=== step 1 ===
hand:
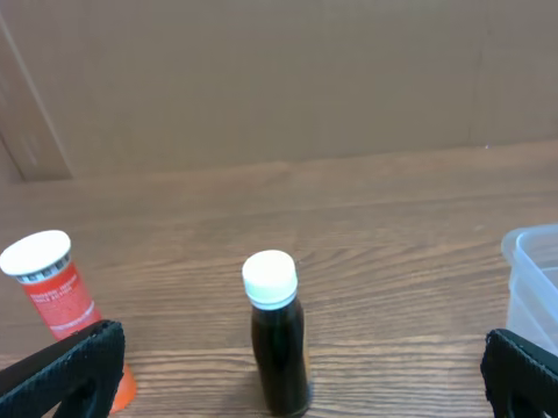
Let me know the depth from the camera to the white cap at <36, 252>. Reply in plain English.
From the lens, the white cap at <36, 252> is about 8 inches away.
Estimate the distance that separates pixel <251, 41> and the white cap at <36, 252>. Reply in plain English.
The 3D distance between pixel <251, 41> and the white cap at <36, 252> comes to 16 inches.
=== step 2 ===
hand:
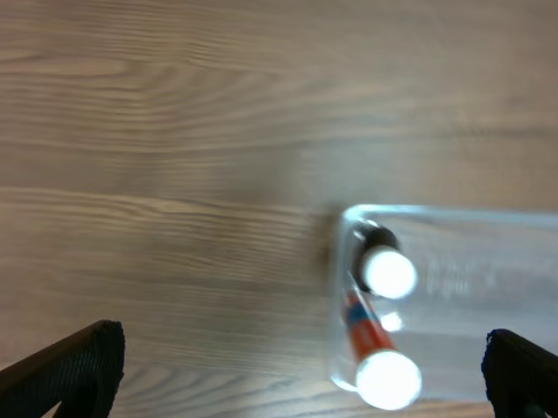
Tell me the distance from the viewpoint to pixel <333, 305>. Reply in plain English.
Seen from the camera, pixel <333, 305> lies at a depth of 14 inches.
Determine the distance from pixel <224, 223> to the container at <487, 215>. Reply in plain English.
A string stretched from pixel <224, 223> to the container at <487, 215> would measure 10 inches.
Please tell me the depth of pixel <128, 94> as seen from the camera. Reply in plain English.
The picture puts pixel <128, 94> at a depth of 14 inches.
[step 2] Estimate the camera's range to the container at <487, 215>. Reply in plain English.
The container at <487, 215> sits 13 inches from the camera.
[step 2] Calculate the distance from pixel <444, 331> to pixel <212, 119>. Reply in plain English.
From pixel <444, 331> to pixel <212, 119> it is 12 inches.
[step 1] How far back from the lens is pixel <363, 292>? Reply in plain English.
In camera coordinates, pixel <363, 292> has a depth of 13 inches.
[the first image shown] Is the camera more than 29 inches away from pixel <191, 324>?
No.
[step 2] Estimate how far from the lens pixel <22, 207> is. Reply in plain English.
The distance between the lens and pixel <22, 207> is 14 inches.
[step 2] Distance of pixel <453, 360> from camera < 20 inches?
Yes.
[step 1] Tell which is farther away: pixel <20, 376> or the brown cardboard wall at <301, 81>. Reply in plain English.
Of pixel <20, 376> and the brown cardboard wall at <301, 81>, the more remote from the camera is the brown cardboard wall at <301, 81>.
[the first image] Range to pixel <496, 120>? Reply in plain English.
From where the picture was taken, pixel <496, 120> is about 22 inches away.
